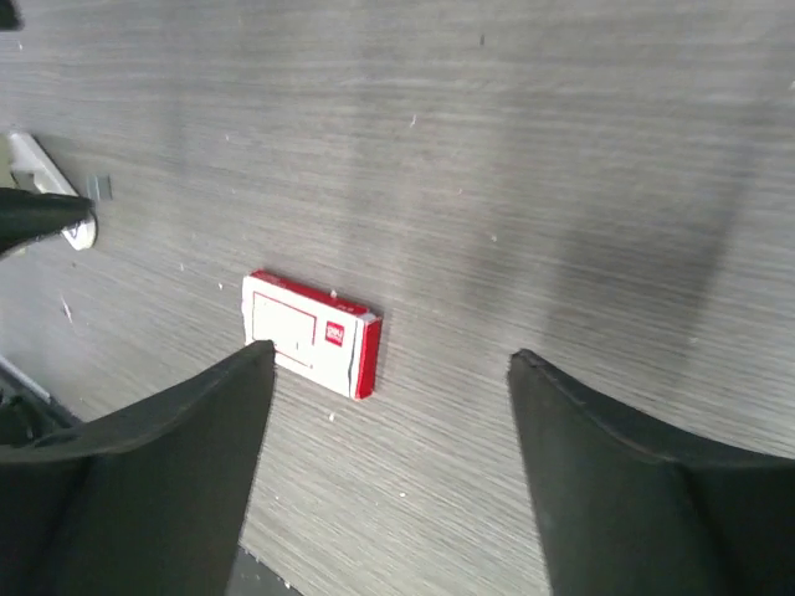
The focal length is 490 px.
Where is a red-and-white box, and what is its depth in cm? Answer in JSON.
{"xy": [311, 335], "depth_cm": 22.0}
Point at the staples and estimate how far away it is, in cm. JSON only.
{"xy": [101, 189], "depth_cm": 30.7}
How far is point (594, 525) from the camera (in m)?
0.085
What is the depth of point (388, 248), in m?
0.200
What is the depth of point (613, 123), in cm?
14.6
